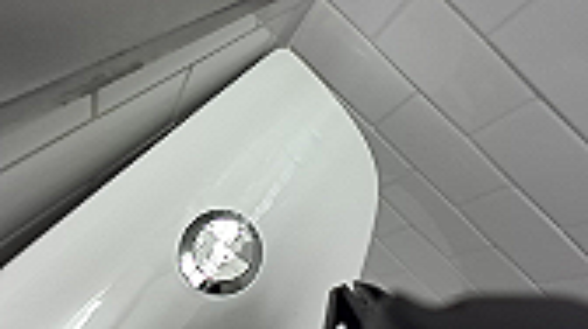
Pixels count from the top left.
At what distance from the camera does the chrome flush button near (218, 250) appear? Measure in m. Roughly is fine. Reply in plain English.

About 0.22 m from the camera.

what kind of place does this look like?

a tiled bathroom

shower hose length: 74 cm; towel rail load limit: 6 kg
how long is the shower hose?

the shower hose is 74 cm long.

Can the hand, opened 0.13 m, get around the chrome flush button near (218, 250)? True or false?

True.

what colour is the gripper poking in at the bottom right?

it's black.

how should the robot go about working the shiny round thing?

press straight down on it gently with a closed fingertip, and don't try to grip it since it sits nearly flush.

